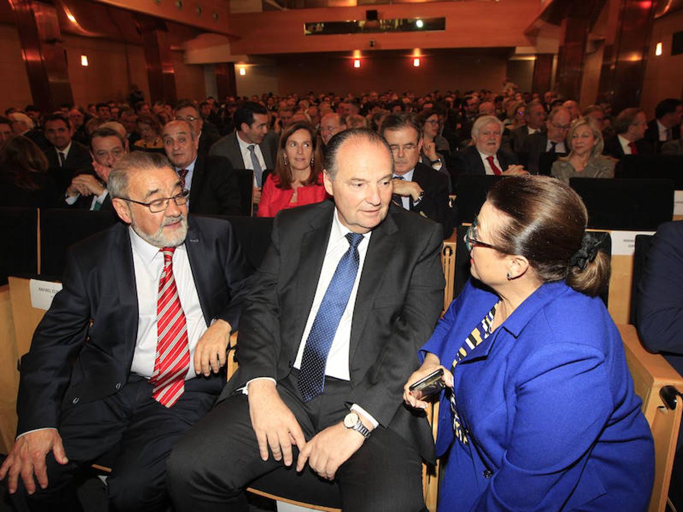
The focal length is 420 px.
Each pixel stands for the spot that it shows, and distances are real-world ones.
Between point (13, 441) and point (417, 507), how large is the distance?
2.27 meters

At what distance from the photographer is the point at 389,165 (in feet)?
5.62

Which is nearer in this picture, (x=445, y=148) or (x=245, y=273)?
(x=245, y=273)

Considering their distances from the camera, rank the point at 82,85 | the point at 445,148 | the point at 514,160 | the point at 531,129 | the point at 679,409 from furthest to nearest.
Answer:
the point at 82,85 → the point at 531,129 → the point at 445,148 → the point at 514,160 → the point at 679,409

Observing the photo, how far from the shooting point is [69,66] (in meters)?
15.0

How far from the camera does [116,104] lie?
41.1ft

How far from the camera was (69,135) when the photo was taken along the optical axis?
17.9ft

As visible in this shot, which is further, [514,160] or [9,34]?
[9,34]

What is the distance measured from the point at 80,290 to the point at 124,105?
1137cm

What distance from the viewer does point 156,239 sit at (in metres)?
1.91

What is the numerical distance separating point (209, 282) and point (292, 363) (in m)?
0.59

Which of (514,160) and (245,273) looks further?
(514,160)

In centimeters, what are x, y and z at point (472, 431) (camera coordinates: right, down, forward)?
(40, 53, 127)

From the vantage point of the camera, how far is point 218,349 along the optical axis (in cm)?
179

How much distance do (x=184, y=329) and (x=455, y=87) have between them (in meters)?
23.9

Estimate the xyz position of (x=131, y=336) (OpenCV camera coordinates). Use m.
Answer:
(-0.90, 0.35, 1.86)

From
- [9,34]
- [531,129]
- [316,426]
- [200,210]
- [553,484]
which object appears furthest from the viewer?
[9,34]

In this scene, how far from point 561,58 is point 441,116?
9.23 meters

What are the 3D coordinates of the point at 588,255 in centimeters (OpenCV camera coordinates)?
(69, 0, 116)

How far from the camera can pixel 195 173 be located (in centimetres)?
377

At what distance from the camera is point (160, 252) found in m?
1.97

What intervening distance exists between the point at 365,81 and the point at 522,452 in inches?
950

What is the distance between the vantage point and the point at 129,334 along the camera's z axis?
6.11 ft
